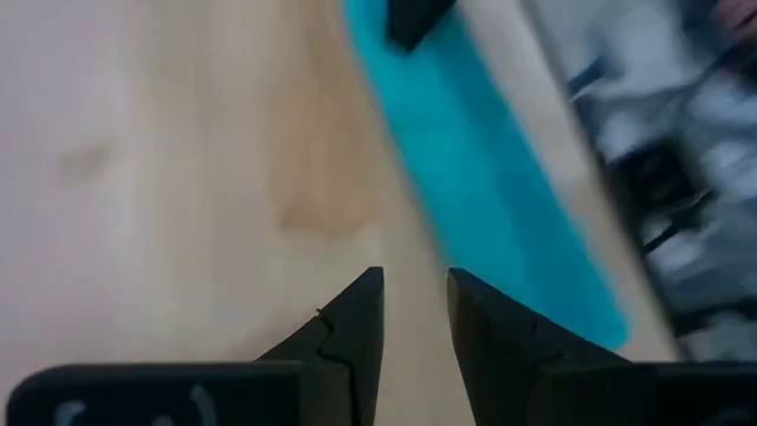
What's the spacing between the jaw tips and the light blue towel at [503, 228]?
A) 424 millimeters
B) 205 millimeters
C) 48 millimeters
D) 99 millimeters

D

